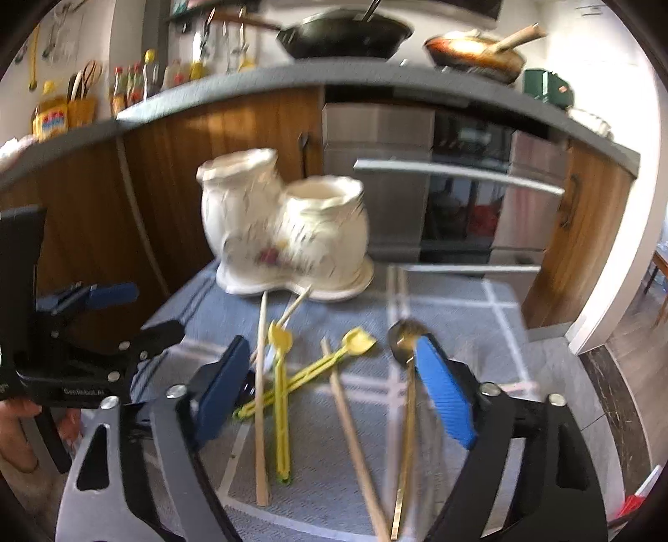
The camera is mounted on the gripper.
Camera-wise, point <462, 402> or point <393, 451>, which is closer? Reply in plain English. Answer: Going with point <462, 402>.
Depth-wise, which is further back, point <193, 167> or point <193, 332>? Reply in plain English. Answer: Probably point <193, 167>.
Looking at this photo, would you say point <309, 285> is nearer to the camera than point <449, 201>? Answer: yes
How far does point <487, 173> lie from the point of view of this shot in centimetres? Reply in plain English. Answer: I'd estimate 39.1 cm.
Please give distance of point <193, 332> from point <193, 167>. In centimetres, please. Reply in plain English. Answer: 36.2 cm or so.
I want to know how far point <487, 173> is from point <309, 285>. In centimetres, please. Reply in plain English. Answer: Around 39.4 cm.
